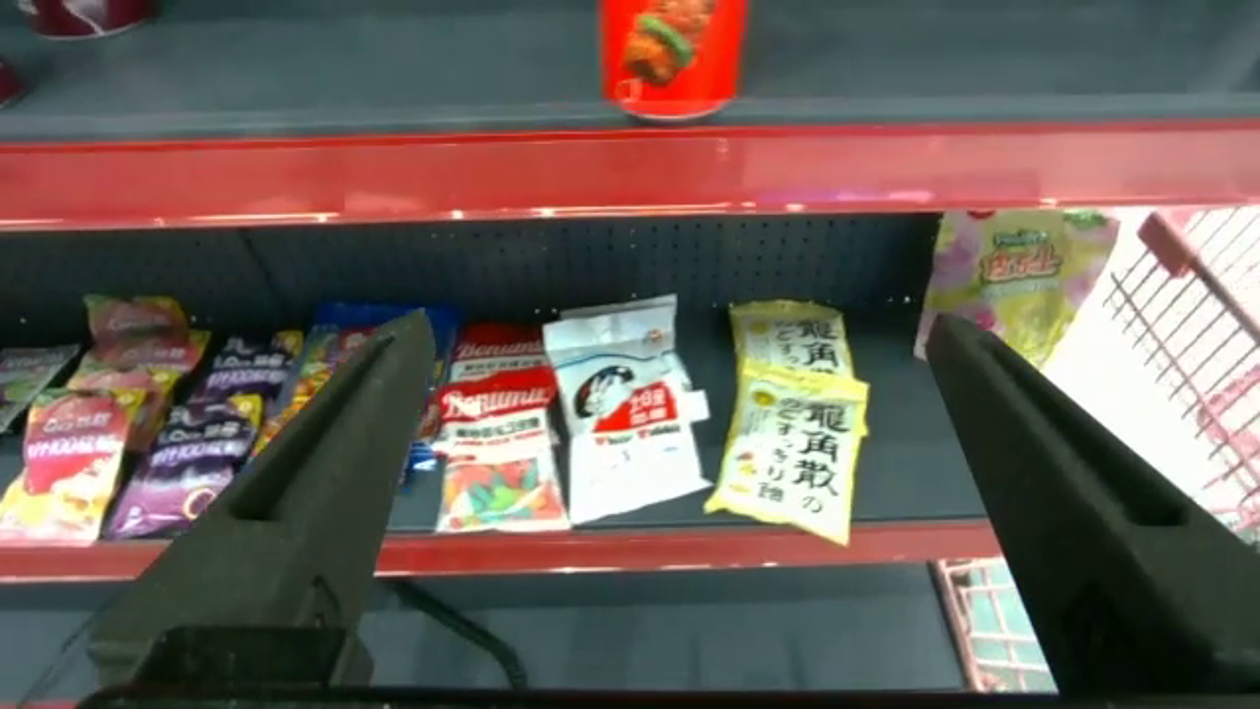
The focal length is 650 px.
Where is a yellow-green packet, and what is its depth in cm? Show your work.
Pixel: (800, 418)
Endpoints: (729, 433), (856, 463)
Size in pixels = √((856 − 729)² + (463 − 433)²) = 130 px
True size ≈ 12.5 cm
Distance = focal length × true size ÷ size in pixels = 650 × 12.5 ÷ 130 = 62.5 cm
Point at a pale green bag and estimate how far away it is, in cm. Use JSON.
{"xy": [1014, 276], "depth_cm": 66.9}
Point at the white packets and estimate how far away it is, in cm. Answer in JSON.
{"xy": [629, 410], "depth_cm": 66.1}
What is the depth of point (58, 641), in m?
0.941
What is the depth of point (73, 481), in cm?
65.2
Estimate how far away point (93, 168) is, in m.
0.308
